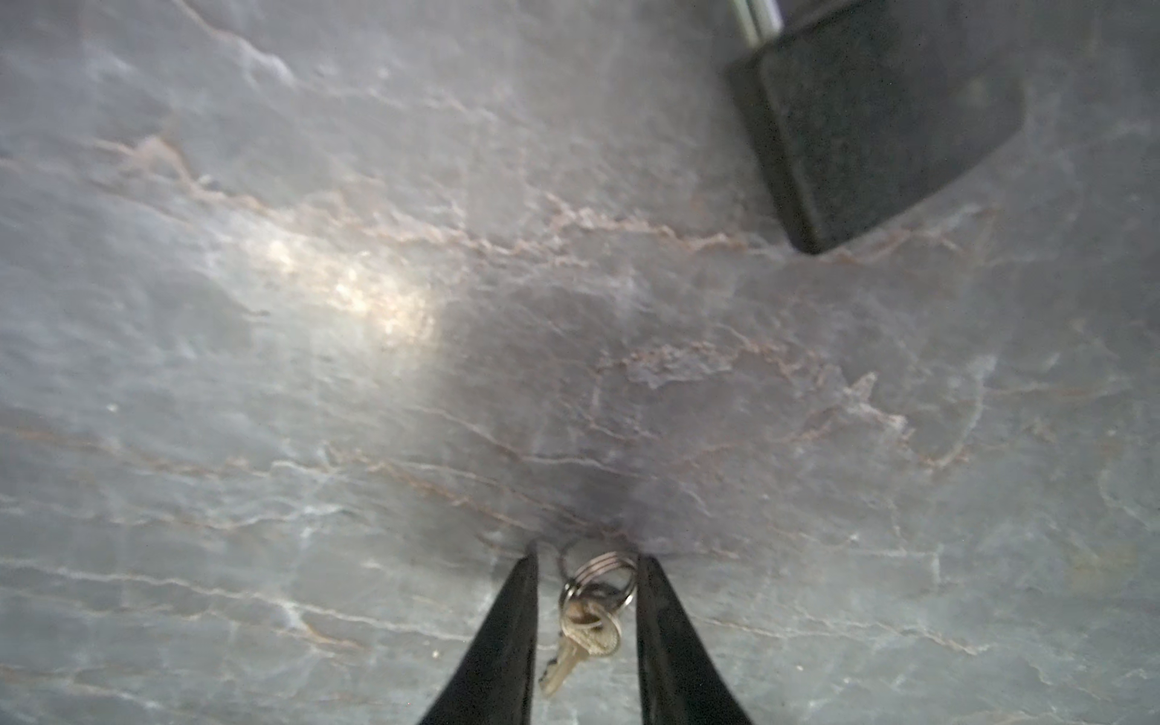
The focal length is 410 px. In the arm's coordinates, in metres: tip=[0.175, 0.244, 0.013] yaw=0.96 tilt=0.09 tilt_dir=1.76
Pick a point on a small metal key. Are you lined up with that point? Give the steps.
Small metal key: pixel (589, 628)
Where the gripper would land: (580, 565)
Error right in the picture: about 0.002 m
Error up in the picture: about -0.019 m
Picture right, in the arm's axes = (cos(yaw), sin(yaw)) = (cos(0.96), sin(0.96)) = (0.574, 0.819)
Picture up, in the arm's axes = (-sin(yaw), cos(yaw)) = (-0.819, 0.574)
Move = error right * picture right + error up * picture up = 0.002 * (0.574, 0.819) + (-0.019) * (-0.819, 0.574) = (0.017, -0.009) m
New position = tip + move = (0.175, 0.244) + (0.017, -0.009) = (0.192, 0.235) m
Distance to move = sqrt(0.017^2 + (-0.009)^2) = 0.019 m
Lined up (within 0.02 m)? 0.019 < 0.02, so yes
